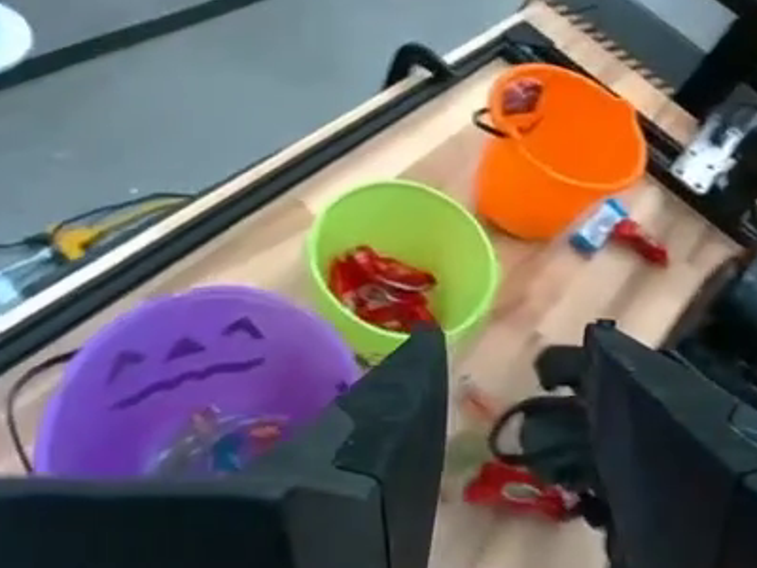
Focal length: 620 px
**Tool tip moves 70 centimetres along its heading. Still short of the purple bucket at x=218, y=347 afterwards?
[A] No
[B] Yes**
A

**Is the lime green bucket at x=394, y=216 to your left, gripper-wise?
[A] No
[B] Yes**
B

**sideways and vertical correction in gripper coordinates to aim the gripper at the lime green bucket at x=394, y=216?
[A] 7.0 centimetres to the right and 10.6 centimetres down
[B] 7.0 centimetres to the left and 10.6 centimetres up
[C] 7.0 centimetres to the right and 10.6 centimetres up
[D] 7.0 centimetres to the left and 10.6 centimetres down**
D

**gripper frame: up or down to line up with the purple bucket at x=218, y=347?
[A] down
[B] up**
A

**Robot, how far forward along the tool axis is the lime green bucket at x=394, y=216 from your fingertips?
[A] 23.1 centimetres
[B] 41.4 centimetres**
B

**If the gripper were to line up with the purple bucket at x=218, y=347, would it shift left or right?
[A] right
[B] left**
B

